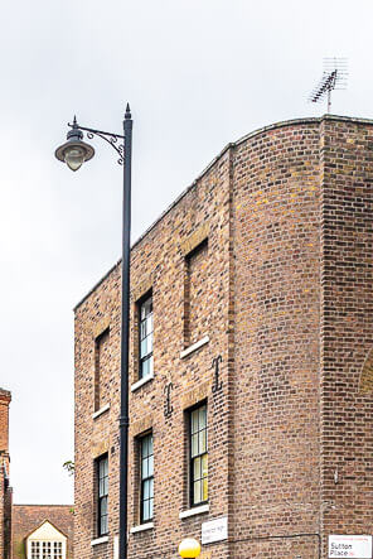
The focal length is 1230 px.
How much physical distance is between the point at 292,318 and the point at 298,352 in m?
0.57

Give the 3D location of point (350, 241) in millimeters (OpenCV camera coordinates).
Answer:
(2683, -613, 20284)

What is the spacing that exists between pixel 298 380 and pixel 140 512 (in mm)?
7325

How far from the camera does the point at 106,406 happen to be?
1108 inches

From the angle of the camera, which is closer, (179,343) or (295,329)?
(295,329)

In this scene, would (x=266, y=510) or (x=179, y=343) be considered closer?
(x=266, y=510)

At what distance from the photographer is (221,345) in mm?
21314

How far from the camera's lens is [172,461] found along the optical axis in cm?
2374

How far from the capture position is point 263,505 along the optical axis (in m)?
19.9

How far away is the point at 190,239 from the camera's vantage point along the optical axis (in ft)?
76.9

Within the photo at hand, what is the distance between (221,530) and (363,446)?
9.40ft

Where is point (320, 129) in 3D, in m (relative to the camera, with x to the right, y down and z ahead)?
(2.20, -2.46, 20.49)

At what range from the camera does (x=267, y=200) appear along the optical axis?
20.7 metres

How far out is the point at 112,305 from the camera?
28.4 metres

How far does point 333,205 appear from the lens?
20.3 m

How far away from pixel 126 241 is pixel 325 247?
10.9 ft

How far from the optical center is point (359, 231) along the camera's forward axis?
803 inches

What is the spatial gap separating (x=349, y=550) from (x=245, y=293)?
182 inches

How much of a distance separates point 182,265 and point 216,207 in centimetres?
209

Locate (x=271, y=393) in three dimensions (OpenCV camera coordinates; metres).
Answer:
(1.39, 1.85, 20.09)
